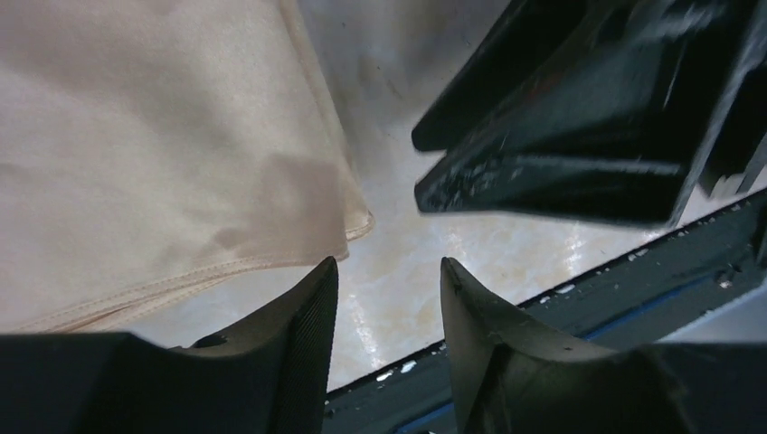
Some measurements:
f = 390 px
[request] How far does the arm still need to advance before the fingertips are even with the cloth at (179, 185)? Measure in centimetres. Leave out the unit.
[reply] 3.3
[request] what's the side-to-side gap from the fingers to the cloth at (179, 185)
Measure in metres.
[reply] left: 0.088
